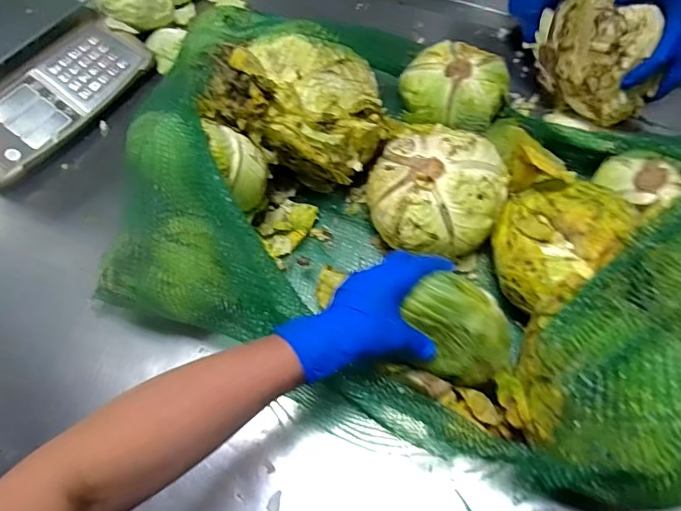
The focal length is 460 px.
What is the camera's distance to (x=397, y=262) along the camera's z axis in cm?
45.1

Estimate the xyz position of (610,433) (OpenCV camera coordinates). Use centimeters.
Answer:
(21.8, 14.3, 37.0)

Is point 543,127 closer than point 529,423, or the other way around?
point 529,423

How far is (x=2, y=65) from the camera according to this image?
2.397 feet

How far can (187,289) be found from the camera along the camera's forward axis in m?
0.505

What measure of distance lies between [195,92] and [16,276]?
39.5 centimetres

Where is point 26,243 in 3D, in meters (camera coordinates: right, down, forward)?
(-0.459, -0.018, 0.672)

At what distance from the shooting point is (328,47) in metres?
0.593

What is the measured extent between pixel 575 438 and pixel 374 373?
7.07 inches

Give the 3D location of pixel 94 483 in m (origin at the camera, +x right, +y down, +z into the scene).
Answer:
(-0.154, 0.143, 0.290)

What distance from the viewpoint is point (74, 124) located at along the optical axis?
75.8 centimetres

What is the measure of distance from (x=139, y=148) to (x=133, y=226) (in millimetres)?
89

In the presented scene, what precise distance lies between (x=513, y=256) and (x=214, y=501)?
42.3cm

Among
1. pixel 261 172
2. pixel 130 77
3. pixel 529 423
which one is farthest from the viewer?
pixel 130 77

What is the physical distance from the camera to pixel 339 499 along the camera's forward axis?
0.486 m

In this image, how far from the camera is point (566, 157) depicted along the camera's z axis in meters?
0.651

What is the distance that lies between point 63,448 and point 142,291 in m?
0.243

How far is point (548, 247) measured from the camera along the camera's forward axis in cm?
49.9

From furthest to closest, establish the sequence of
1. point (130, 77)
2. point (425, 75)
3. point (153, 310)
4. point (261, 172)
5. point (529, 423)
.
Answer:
point (130, 77)
point (425, 75)
point (261, 172)
point (153, 310)
point (529, 423)

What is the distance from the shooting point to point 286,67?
56.4 cm

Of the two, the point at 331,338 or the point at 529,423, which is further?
the point at 529,423

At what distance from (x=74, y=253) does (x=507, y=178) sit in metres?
0.604

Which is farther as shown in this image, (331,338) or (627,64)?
(627,64)
